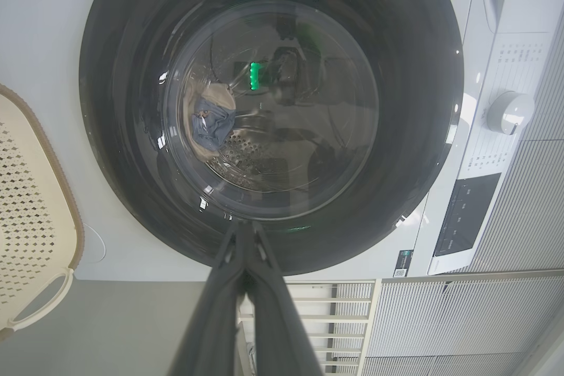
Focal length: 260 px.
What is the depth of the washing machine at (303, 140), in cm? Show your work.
Real size ≈ 63.1 cm
Edge pixels: (88, 140), (518, 140)
Apparent size = 518 − 88 = 430 px
Distance from the camera = focal length × real size ÷ apparent size = 260 × 63.1 ÷ 430 = 38.2 cm
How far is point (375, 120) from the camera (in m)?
0.35
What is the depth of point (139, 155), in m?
0.36
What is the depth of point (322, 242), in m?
0.42
